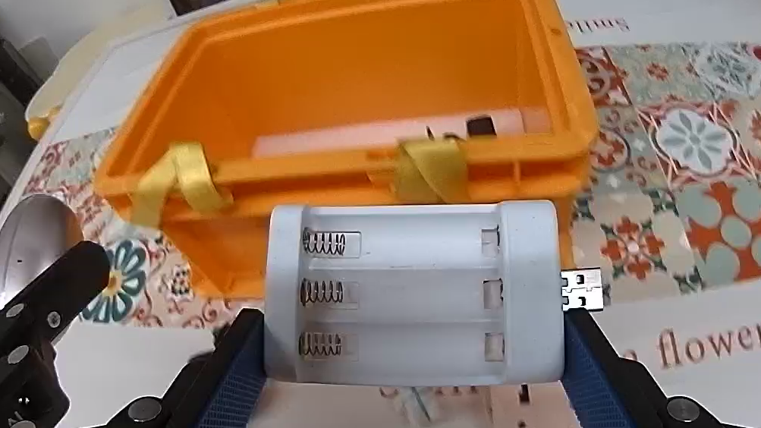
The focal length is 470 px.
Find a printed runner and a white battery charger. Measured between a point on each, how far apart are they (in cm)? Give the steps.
Printed runner: at (746, 156), depth ≈ 34.3 cm
White battery charger: at (413, 296), depth ≈ 11.5 cm
Gap in the image plane ≈ 30.6 cm
Depth gap = 34.3 - 11.5 = 22.8 cm
Distance = sqrt(gap in the image plane^2 + depth gap^2) = sqrt(30.6^2 + 22.8^2) = 38.2 cm
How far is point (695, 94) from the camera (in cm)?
40.3
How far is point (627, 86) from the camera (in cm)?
42.4
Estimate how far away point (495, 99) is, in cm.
39.5
